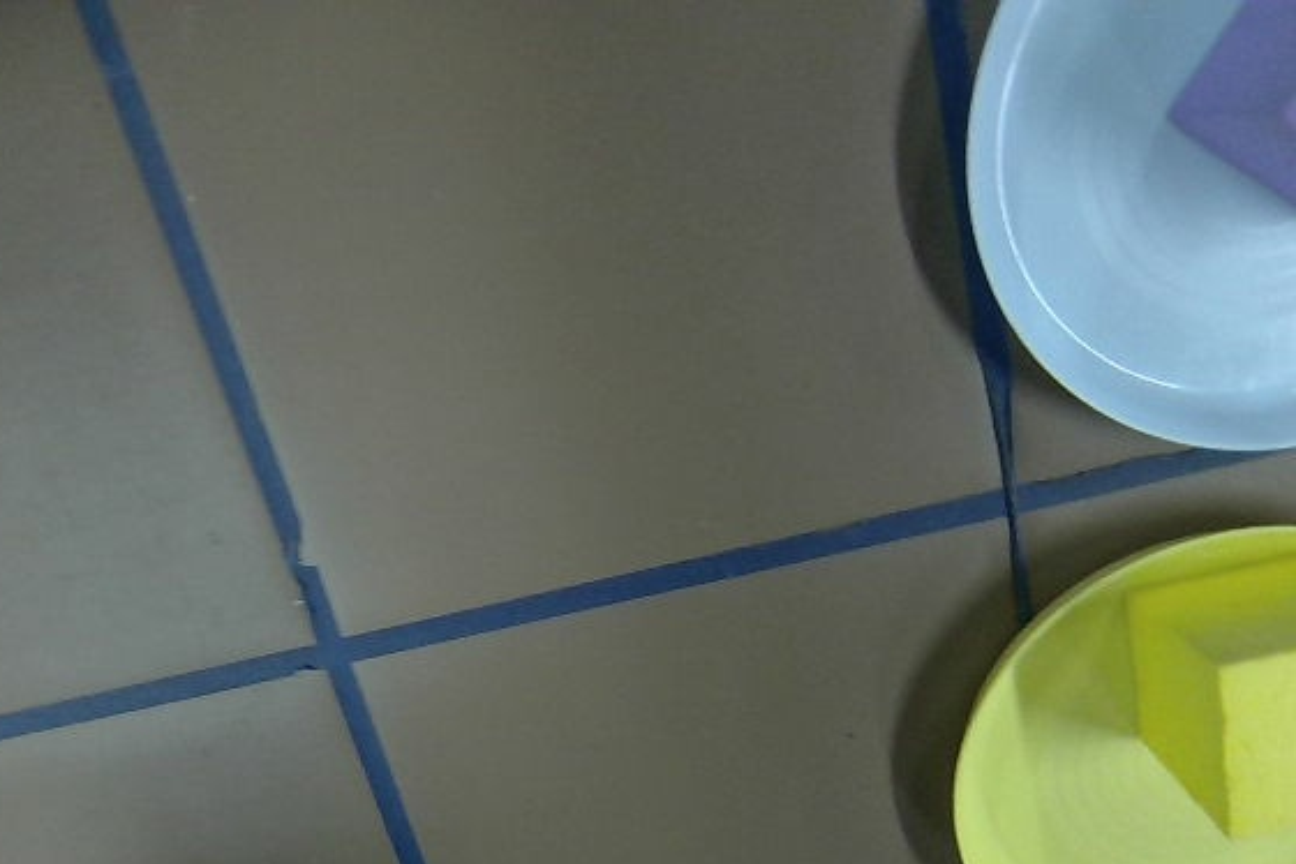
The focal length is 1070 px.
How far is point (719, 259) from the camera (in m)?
0.336
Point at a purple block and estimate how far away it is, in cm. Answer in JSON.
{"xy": [1244, 105], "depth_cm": 30.8}
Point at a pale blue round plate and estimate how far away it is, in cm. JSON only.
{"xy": [1075, 255], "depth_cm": 32.4}
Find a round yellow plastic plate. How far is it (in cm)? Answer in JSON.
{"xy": [1040, 830], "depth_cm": 39.1}
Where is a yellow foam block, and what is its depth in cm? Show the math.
Position in the image: (1230, 703)
Endpoints: (1211, 576), (1211, 816)
Size in the image = 816 - 576 = 240 px
Actual size ~ 7.6 cm
Distance = focal length * actual size / size in the image = 1070 * 7.6 / 240 = 33.9 cm
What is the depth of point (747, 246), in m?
0.334
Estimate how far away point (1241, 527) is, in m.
0.357
